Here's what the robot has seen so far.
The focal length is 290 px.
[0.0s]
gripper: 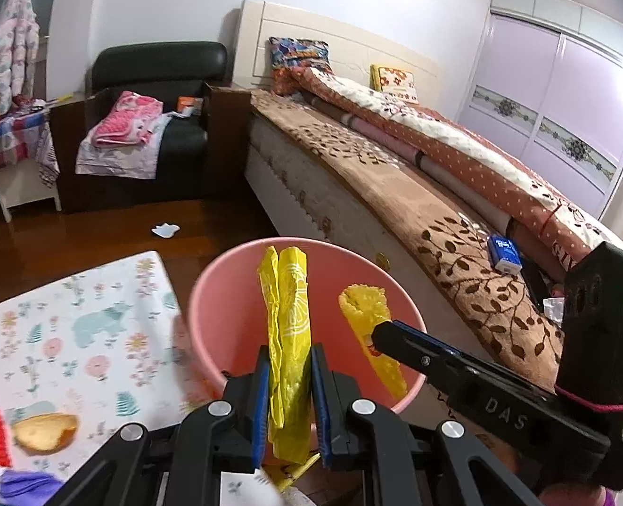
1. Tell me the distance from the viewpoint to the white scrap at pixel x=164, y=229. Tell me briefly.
About 1.09 m from the camera.
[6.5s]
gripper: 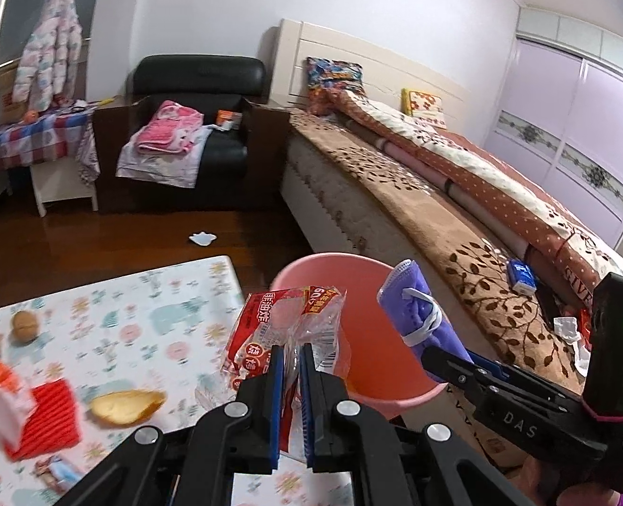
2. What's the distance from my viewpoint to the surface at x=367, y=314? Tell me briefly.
I'd say 0.42 m.
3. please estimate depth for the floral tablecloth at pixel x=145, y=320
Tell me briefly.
Approximately 0.27 m.
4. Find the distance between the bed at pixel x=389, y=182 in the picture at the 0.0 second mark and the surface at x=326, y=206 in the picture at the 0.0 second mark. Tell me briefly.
About 0.19 m.
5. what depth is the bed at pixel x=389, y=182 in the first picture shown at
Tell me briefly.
Roughly 0.64 m.
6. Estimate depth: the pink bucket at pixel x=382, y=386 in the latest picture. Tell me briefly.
I'd estimate 0.41 m.
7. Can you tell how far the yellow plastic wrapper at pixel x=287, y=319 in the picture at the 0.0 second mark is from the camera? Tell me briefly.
Its depth is about 0.12 m.
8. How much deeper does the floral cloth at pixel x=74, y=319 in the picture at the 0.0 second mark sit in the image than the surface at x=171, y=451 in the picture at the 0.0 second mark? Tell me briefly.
Just about 0.15 m.
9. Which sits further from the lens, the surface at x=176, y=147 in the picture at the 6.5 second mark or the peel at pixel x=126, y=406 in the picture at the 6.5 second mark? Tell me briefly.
the surface at x=176, y=147 in the picture at the 6.5 second mark
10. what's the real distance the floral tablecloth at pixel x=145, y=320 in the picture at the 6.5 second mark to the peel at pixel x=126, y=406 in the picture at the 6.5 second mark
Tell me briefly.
Somewhere around 0.11 m.
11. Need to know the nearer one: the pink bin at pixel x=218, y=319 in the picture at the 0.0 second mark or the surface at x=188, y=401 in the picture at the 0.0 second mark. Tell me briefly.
That would be the surface at x=188, y=401 in the picture at the 0.0 second mark.
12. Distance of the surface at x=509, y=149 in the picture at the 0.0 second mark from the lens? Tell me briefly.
I'd say 2.13 m.
